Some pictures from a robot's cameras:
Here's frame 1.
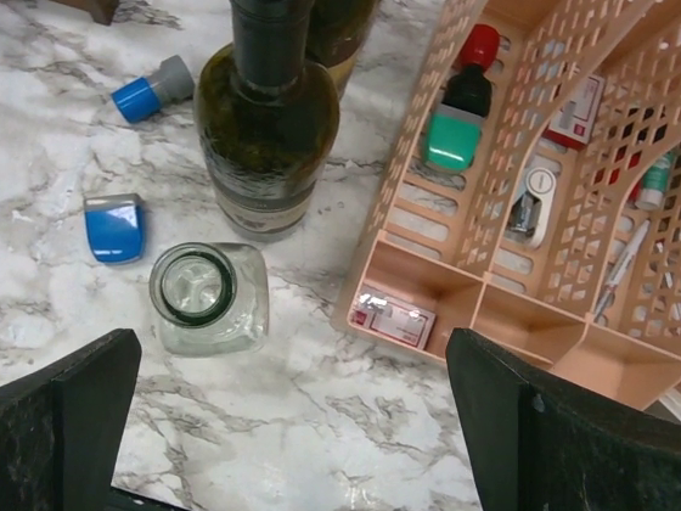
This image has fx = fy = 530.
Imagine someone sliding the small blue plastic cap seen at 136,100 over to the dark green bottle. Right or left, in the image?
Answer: right
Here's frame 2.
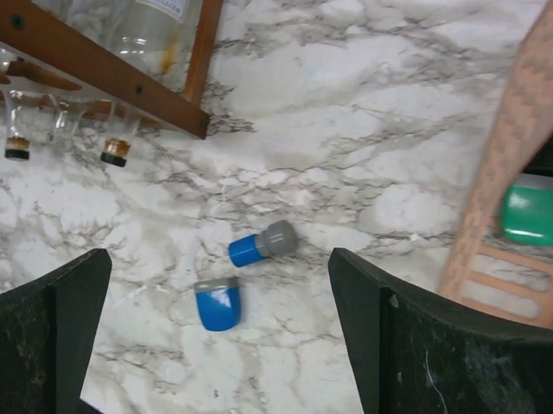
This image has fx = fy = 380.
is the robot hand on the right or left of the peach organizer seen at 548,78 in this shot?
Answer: left
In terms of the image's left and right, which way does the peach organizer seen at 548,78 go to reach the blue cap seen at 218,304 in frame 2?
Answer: left
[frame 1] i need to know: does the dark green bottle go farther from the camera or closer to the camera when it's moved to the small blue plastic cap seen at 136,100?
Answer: farther
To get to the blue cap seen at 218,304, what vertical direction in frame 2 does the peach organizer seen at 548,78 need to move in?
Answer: down
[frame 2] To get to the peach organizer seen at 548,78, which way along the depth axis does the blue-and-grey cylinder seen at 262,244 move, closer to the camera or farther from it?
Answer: closer
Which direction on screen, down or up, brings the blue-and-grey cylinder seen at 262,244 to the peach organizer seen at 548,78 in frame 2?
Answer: up
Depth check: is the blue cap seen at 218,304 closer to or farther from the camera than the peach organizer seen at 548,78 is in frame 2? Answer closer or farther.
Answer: farther
